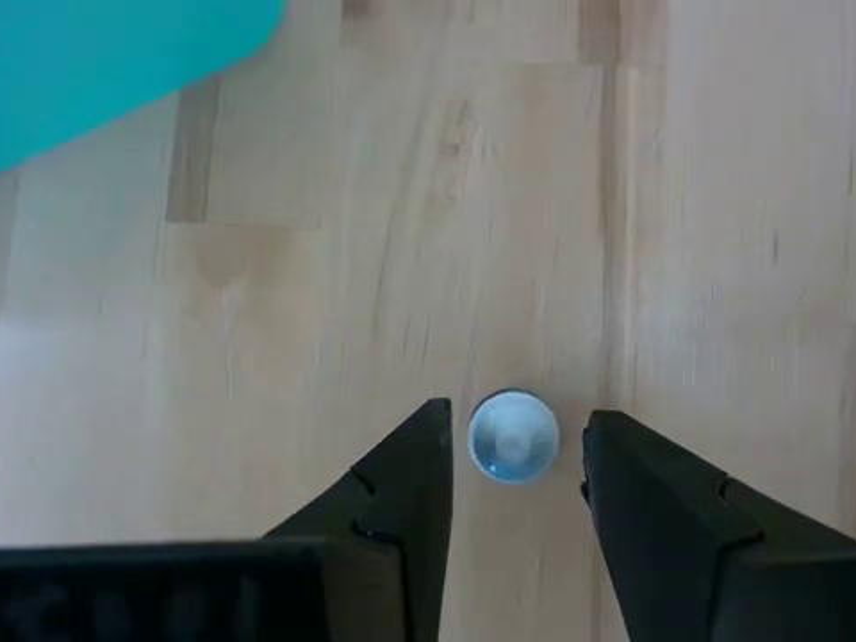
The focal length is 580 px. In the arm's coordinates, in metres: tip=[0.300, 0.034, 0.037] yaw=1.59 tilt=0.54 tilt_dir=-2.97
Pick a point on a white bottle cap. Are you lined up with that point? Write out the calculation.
White bottle cap: at (510, 437)
Where the gripper would land: (525, 427)
Error right in the picture ≈ -0.003 m
Error up in the picture ≈ -0.002 m
Picture right, in the arm's axes = (cos(yaw), sin(yaw)) = (cos(1.59), sin(1.59)) = (-0.019, 1.000)
Picture up, in the arm's axes = (-sin(yaw), cos(yaw)) = (-1.000, -0.019)
Move = error right · picture right + error up · picture up = -0.003 · (-0.019, 1.000) + (-0.002) · (-1.000, -0.019) = (0.002, -0.003) m
Goal = tip + move = (0.300, 0.034) + (0.002, -0.003) = (0.302, 0.031) m
Length of the move = √(0.002² + (-0.003)²) = 0.004 m
Lined up (within 0.02 m)? 0.004 < 0.02, so yes
